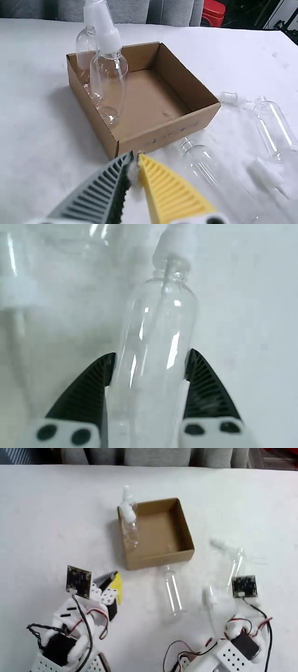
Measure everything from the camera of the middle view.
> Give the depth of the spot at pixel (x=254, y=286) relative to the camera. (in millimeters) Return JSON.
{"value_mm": 212}
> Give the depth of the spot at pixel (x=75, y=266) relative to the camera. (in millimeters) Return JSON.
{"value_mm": 145}
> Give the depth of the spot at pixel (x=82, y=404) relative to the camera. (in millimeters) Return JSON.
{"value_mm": 88}
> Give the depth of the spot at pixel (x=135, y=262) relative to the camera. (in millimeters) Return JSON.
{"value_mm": 162}
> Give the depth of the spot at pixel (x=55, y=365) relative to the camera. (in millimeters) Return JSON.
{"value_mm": 139}
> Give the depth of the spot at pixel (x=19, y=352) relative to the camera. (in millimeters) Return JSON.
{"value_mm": 131}
